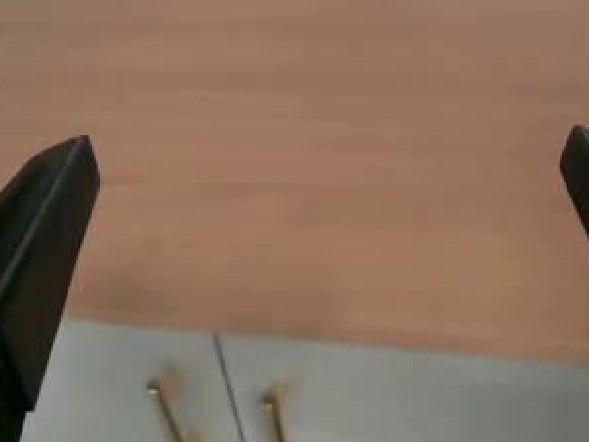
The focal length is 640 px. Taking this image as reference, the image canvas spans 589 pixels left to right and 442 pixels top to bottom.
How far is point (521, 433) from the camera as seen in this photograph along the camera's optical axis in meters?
0.439

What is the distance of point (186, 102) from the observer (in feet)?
1.813

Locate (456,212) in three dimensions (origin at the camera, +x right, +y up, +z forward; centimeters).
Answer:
(11.1, 0.7, 43.5)

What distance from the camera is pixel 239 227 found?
1.441 ft

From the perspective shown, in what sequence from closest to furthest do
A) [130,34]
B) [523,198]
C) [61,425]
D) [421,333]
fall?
[421,333] → [523,198] → [61,425] → [130,34]

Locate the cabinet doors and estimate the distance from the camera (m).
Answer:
(229, 429), 0.494 m

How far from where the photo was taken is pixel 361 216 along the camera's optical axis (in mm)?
438

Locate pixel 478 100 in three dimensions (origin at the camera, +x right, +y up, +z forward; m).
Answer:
(0.153, 0.101, 0.524)

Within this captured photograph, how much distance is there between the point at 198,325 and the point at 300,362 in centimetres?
6.6

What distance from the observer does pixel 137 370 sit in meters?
0.431

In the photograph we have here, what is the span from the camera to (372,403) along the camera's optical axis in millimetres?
427

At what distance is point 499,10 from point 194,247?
0.412 m

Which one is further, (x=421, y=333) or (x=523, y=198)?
(x=523, y=198)

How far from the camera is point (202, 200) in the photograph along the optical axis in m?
0.461

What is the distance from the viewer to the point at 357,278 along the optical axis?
0.400 m

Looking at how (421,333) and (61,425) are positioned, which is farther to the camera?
(61,425)

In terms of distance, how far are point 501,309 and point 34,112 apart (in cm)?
42.6

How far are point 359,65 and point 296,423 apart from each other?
1.026 ft
